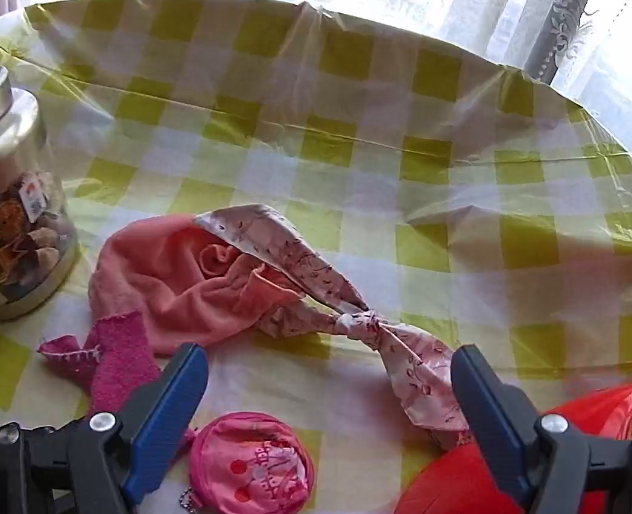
the point at x=623, y=175 distance to camera: 289 mm
lens-to-point at x=328, y=164 distance: 395 mm
farther object (the point at x=299, y=178 | the point at x=575, y=297): the point at x=299, y=178
far object the point at x=520, y=275 vs the point at x=270, y=154: the point at x=270, y=154
the point at x=208, y=283 range from camera: 247 mm
direct distance the point at x=328, y=164–the point at x=270, y=154: 64 mm
